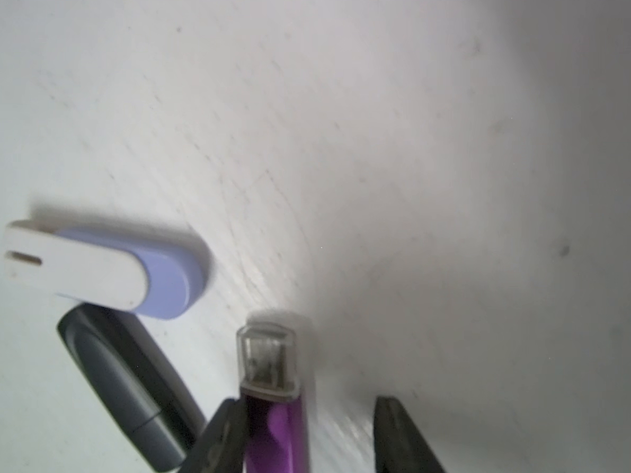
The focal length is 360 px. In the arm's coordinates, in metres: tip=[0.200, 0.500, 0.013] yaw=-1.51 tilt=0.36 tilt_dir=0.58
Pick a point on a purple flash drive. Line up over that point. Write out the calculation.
Purple flash drive: pixel (267, 344)
Going straight down, the gripper lands at: (303, 419)
Offset right in the picture ≈ -0.010 m
Offset up in the picture ≈ 0.021 m
Picture right, in the arm's axes = (cos(yaw), sin(yaw)) = (cos(-1.51), sin(-1.51)) = (0.061, -0.998)
Picture up, in the arm's axes = (-sin(yaw), cos(yaw)) = (0.998, 0.061)
Move = offset right × picture right + offset up × picture up = -0.010 × (0.061, -0.998) + 0.021 × (0.998, 0.061) = (0.020, 0.011) m
New position = tip + move = (0.200, 0.500) + (0.020, 0.011) = (0.220, 0.511) m
Length of the move = √(0.020² + 0.011²) = 0.023 m
Lined up before the move (within 0.02 m)? 0.023 ≥ 0.02, so no
